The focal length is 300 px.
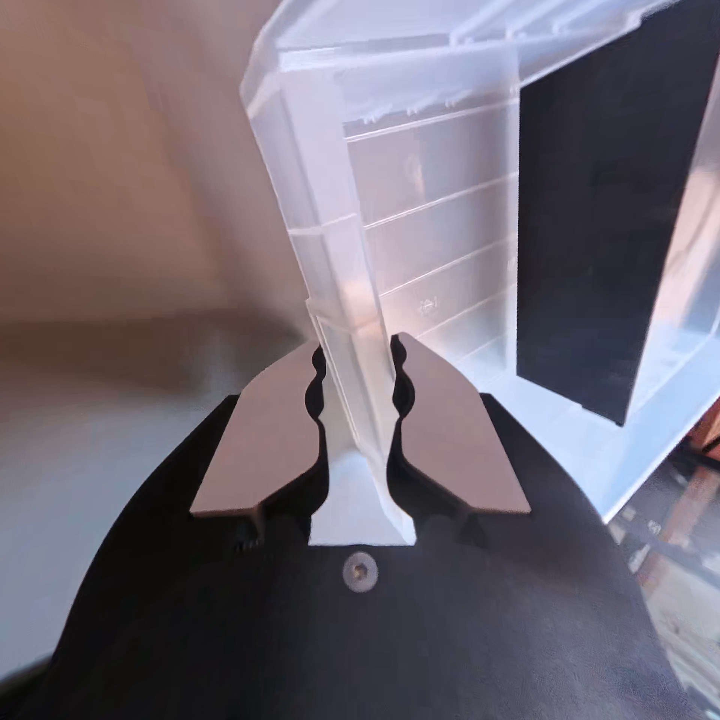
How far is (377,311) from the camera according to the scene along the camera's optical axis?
11.5 cm

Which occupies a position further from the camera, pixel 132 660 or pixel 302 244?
pixel 302 244

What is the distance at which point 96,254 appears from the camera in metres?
0.101

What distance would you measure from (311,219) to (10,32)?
8.7 cm

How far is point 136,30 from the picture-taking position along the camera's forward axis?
0.089 metres

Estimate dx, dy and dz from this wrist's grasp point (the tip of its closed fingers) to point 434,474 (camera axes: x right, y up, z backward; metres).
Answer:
(0.017, -0.035, 0.075)

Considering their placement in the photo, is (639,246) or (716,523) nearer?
(639,246)

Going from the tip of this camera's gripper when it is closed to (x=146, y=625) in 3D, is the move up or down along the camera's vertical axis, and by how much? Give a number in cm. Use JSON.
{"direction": "down", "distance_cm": 4.7}

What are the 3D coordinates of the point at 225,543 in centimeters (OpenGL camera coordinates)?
(-2.5, -3.5, -5.7)

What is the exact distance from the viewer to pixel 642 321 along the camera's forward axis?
0.529 ft

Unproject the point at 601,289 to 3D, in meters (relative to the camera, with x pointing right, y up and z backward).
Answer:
(0.137, 0.040, -0.171)

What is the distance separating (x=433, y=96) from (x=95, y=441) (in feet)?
0.656

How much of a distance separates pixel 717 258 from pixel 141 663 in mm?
619

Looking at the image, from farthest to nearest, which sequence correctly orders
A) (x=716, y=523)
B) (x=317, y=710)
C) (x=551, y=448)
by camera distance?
(x=716, y=523), (x=551, y=448), (x=317, y=710)

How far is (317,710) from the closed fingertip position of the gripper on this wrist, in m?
0.119

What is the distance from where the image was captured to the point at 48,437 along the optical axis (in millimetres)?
110

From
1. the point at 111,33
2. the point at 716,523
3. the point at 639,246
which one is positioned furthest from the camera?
the point at 716,523

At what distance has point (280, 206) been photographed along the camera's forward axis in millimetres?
121

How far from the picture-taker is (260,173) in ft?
0.383

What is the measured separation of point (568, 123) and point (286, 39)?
0.154 m

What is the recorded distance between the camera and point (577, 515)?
6.2cm

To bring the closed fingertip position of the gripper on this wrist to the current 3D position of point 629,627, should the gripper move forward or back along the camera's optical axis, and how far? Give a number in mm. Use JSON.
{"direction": "back", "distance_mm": 98}

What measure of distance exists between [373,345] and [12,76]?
0.415ft

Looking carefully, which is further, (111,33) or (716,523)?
(716,523)

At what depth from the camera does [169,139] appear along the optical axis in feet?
0.330

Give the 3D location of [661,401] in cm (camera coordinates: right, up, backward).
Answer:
(29.0, -4.0, -29.1)
